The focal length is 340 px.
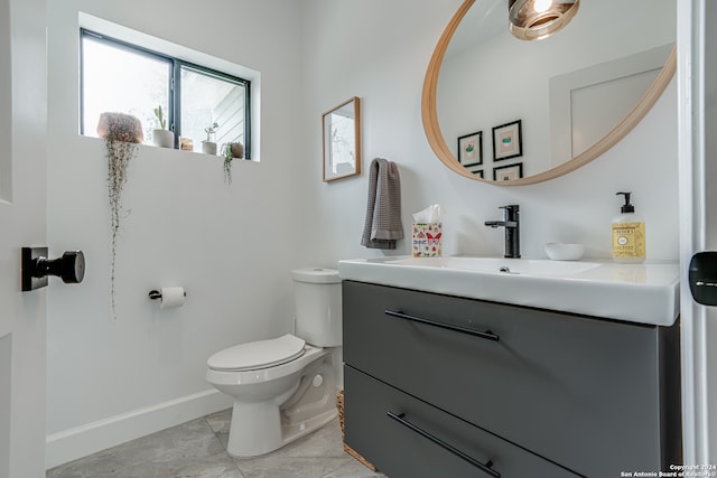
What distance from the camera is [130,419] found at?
5.40 feet

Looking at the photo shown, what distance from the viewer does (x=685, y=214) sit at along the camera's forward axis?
38 centimetres

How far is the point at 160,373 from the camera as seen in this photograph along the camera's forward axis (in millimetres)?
1757

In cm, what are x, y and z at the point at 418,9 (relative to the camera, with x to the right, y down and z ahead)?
(27, -105, 153)

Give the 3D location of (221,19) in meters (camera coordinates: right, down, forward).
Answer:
(-0.81, -1.29, 1.97)

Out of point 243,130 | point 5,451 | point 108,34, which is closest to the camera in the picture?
point 5,451

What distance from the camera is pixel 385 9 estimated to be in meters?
1.69

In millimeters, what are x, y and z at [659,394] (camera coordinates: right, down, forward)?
(477, 247, 532)

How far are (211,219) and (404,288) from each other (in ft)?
4.62

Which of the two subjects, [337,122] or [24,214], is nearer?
[24,214]

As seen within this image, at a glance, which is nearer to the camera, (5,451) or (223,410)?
(5,451)

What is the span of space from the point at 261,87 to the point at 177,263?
1.19 m

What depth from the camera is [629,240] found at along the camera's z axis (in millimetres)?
915

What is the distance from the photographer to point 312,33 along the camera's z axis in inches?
87.0

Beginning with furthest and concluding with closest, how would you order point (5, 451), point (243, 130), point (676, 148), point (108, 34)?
point (243, 130)
point (108, 34)
point (676, 148)
point (5, 451)

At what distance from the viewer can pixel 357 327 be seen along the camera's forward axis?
3.59 feet

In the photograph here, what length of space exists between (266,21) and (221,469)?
247cm

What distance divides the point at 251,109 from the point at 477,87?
150cm

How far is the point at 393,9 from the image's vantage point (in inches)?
64.9

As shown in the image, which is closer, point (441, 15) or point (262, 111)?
point (441, 15)

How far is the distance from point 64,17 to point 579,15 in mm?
2094

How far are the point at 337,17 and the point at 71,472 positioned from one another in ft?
8.54

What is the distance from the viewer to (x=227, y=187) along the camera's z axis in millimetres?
1983
